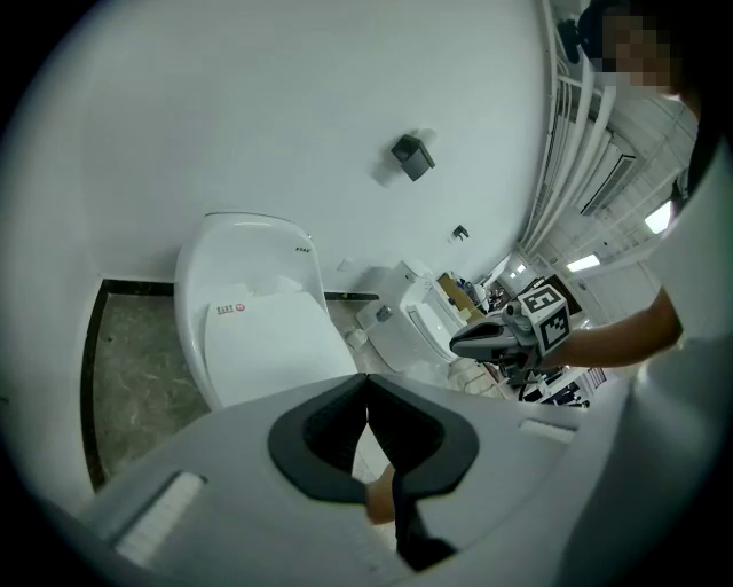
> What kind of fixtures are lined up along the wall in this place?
White toilets
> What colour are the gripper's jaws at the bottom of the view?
The gripper's jaws are black.
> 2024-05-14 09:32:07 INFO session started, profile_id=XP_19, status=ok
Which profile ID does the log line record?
The log line records the profile ID XP_19.
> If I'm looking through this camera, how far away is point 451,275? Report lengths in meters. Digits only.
2.344
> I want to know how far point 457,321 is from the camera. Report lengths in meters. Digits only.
1.648
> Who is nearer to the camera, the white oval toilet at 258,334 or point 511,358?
point 511,358
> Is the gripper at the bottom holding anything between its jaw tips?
Nothing that can be seen
